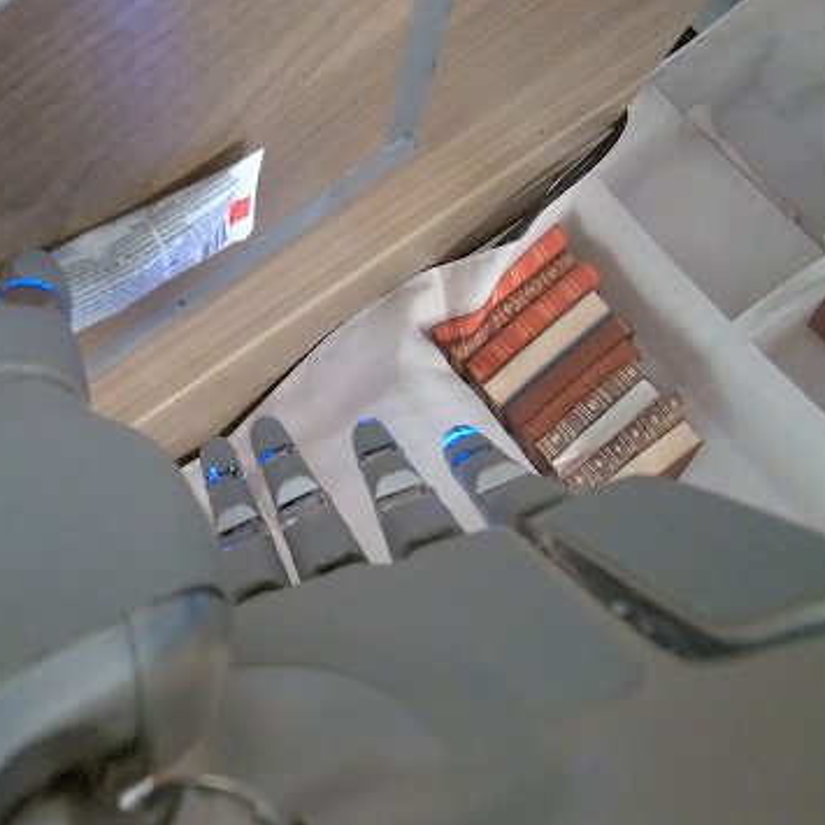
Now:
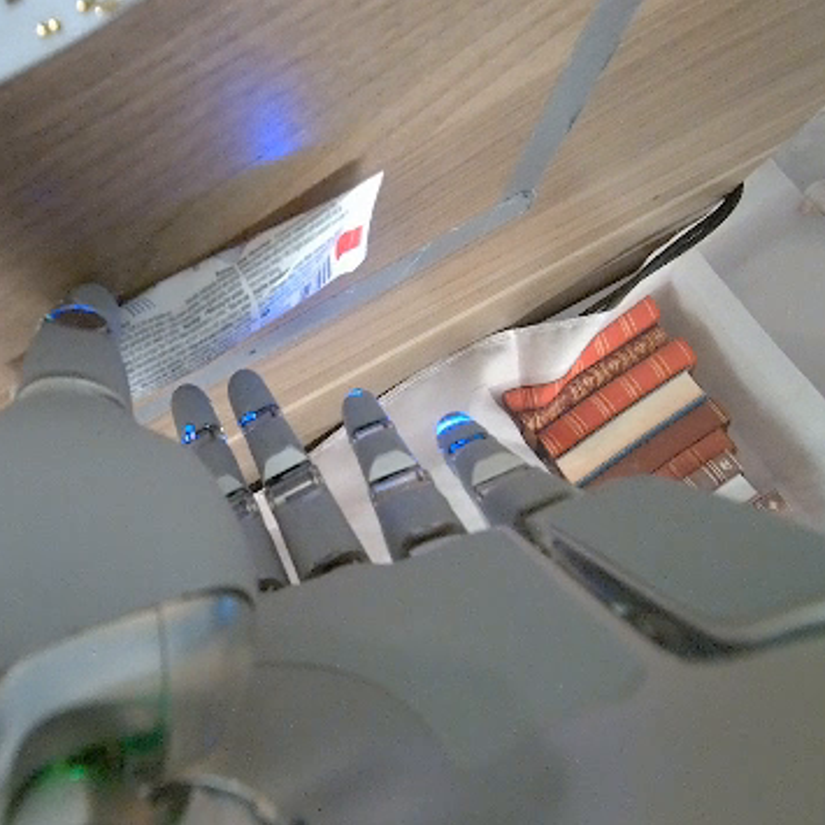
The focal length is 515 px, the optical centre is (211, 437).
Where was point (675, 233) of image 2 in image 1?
[574, 162]
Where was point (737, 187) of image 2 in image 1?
[623, 114]
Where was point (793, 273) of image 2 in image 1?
[681, 190]
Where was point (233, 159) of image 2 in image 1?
[124, 123]
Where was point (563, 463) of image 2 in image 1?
[491, 387]
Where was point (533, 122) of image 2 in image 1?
[396, 70]
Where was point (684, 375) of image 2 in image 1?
[592, 294]
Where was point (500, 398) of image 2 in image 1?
[429, 332]
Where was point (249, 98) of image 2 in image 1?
[128, 70]
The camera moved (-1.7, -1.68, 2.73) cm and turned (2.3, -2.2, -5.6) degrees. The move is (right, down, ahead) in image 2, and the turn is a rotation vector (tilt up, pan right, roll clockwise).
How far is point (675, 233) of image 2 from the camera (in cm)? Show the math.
In image 1: (574, 162)
Lens distortion: small, but non-square pixels can throw off triangulation
Estimated depth ≈ 36.8 cm
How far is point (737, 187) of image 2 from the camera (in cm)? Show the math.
In image 1: (623, 114)
Lens distortion: small, but non-square pixels can throw off triangulation
Estimated depth ≈ 33.7 cm
